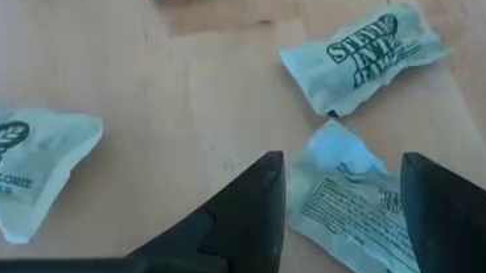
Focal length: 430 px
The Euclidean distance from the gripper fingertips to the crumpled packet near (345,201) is 1.2 cm.
